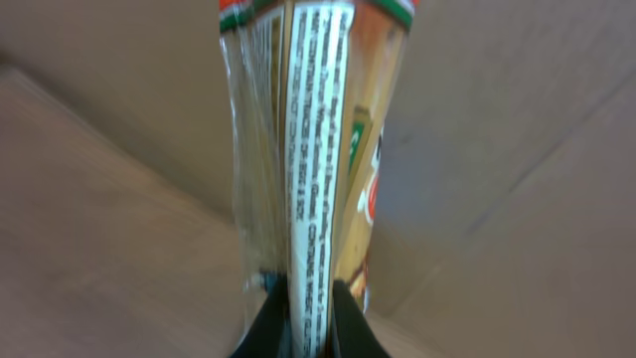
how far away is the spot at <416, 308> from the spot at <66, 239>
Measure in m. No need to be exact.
roughly 0.42 m
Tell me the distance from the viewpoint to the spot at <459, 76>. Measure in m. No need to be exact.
roughly 0.26 m
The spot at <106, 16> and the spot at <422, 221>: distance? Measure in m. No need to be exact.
roughly 0.44 m
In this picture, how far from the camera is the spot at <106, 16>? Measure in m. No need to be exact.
roughly 0.39 m
